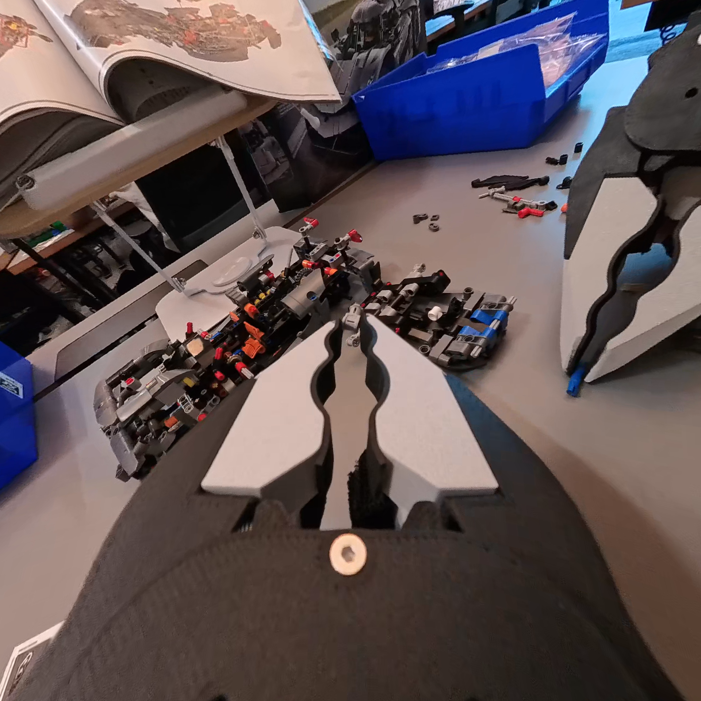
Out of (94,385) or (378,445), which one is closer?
(378,445)

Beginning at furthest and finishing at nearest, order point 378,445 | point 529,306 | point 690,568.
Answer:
point 529,306 → point 690,568 → point 378,445

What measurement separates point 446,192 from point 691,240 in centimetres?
29.3

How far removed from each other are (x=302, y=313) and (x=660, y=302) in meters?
0.21

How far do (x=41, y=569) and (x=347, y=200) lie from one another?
0.52 metres

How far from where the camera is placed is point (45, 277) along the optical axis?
213.0cm

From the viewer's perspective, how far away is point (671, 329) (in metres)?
0.14

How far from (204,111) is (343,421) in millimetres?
313

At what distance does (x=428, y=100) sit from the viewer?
16.18 inches

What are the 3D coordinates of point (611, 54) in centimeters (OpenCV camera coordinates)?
(196.6, -223.6, 222.0)

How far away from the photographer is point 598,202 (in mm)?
152

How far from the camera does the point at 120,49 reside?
0.729 feet

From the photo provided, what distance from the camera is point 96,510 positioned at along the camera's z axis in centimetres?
22.6

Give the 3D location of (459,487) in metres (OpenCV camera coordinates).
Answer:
(0.023, 0.029, 0.063)

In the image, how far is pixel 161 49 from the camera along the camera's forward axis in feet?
0.77

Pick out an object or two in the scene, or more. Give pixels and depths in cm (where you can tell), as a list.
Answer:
- long dark lego vehicle model [227, 352]
- pin [574, 383]: 16.5 cm
- open instruction booklet [159, 49]: 23.4 cm
- blue bin [455, 110]: 40.0 cm
- blue box [15, 417]: 31.0 cm

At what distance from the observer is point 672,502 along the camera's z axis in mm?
126

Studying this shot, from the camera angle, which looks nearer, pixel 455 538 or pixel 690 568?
pixel 455 538
